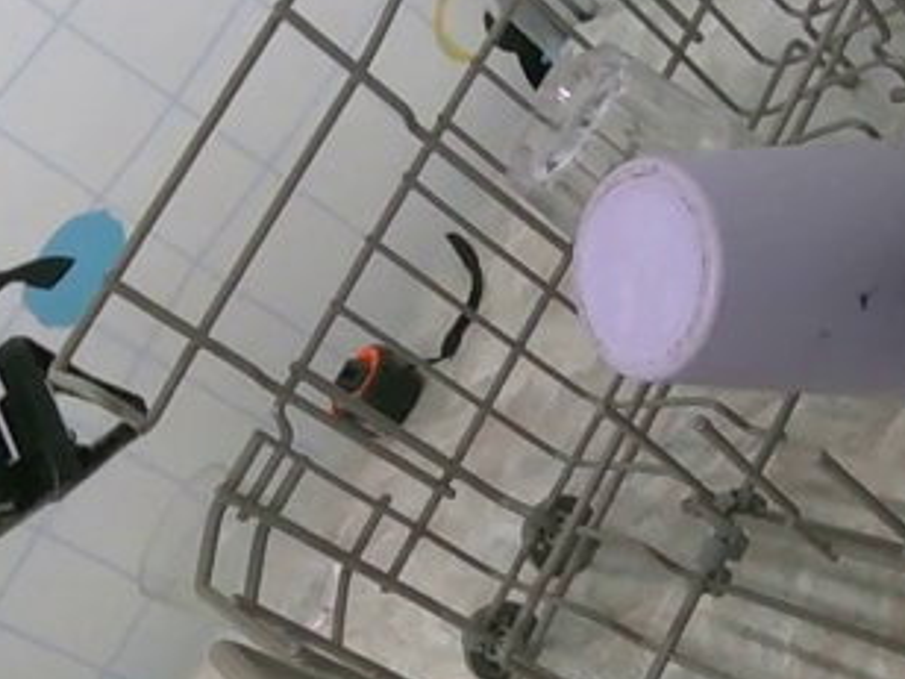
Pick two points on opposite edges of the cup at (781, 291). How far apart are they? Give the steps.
Actual span ~ 6.5 cm
Opposite edges: (777, 389), (789, 148)
Span in the image = sqrt((789 - 777)**2 + (389 - 148)**2) = 241 px
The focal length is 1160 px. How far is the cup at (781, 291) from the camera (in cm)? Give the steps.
Distance = focal length * actual span / span in the image = 1160 * 6.5 / 241 = 31.3 cm
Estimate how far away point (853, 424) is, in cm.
43.4
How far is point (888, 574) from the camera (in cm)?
38.5
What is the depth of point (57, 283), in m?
0.74
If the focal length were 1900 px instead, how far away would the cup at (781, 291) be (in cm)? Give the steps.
Distance = focal length * actual span / span in the image = 1900 * 6.5 / 241 = 51.2 cm
